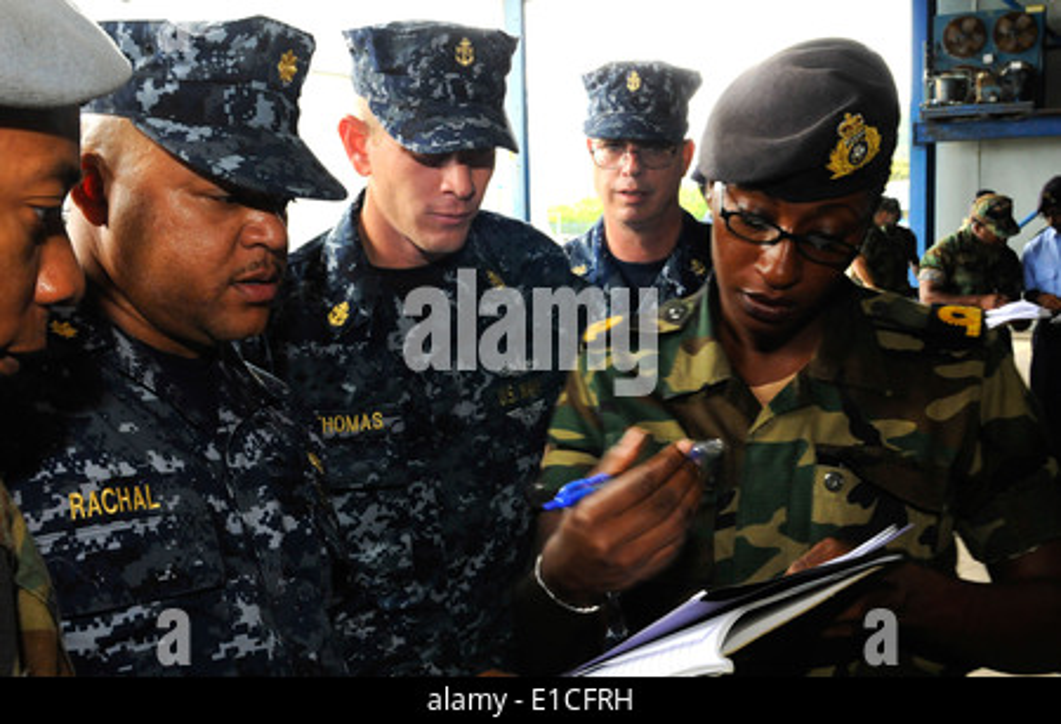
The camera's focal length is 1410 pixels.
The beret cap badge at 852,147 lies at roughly 119.1 centimeters from the camera.
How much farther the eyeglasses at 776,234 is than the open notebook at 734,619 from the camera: 27.6 centimeters.
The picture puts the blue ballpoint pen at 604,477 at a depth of 106.4 centimeters.
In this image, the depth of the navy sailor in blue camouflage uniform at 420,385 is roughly 162.9 centimeters.
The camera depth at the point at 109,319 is 117.0 centimeters.
